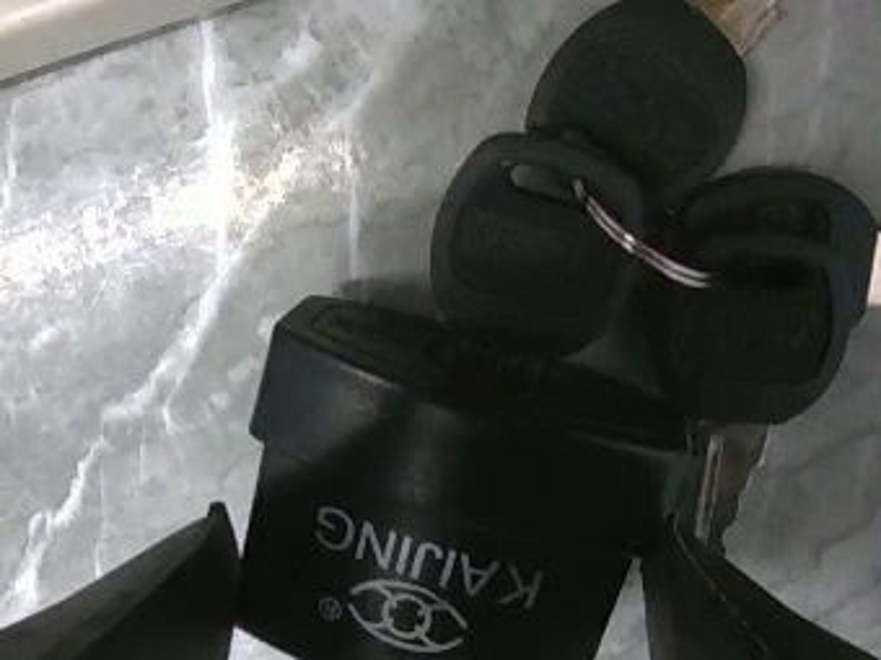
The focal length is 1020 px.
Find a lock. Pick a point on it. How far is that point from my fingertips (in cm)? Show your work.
Where the fingertips would meet: pixel (438, 535), depth: about 14.9 cm
Lock: pixel (459, 493), depth: about 12.6 cm
Forward = object depth - fingertip depth = 12.6 - 14.9 = -2.3 cm
Right of the fingertips: about 0.3 cm
Down from the fingertips: about -0.8 cm
Distance = sqrt(forward^2 + right^2 + down^2) = sqrt((-2.3)^2 + 0.3^2 + (-0.8)^2) = 2.5 cm
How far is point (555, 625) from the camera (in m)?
0.134
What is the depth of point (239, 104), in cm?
14.6
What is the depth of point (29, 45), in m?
0.128
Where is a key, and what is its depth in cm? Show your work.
Position in the image: (527, 273)
Edge pixels: (509, 345), (566, 140)
Span in pixels = sqrt((566 - 509)^2 + (345 - 140)^2) = 213 px
Real span: about 2.7 cm
Depth = focal length * real span / span in pixels = 1020 * 2.7 / 213 = 12.9 cm
